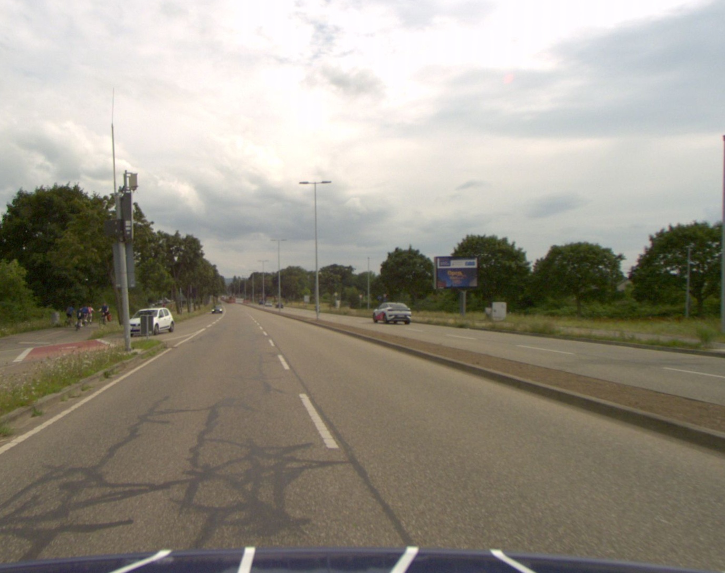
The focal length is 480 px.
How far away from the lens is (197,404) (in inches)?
296

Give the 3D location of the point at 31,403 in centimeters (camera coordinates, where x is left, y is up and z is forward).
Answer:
(477, -169, 599)

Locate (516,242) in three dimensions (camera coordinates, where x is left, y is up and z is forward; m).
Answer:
(-20.40, 6.01, 75.07)

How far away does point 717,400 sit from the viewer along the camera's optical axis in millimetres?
9747

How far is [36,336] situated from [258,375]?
20.7 metres

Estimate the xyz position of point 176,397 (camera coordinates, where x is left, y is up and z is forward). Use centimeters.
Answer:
(336, -199, 807)

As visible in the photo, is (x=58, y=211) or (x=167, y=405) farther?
(x=58, y=211)

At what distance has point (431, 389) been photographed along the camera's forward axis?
9698 mm

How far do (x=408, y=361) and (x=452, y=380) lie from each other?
10.4 ft

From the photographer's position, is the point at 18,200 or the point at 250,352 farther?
the point at 18,200

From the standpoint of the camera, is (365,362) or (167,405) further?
(365,362)

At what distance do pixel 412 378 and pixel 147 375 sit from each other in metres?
6.06

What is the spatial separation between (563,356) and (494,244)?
59064mm

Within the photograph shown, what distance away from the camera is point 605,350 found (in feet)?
66.3

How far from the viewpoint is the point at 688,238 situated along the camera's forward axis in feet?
216

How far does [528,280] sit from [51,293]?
60756 mm

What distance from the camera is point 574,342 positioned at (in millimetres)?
22593

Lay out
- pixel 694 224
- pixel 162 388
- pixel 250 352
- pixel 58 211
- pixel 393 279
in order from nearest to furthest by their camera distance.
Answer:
pixel 162 388, pixel 250 352, pixel 58 211, pixel 694 224, pixel 393 279

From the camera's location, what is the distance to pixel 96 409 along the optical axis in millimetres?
6944

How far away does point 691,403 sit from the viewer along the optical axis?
9.34 meters

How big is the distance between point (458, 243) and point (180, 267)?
138 ft

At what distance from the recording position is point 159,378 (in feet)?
32.9

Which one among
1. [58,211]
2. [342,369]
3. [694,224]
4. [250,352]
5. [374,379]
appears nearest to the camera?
[374,379]
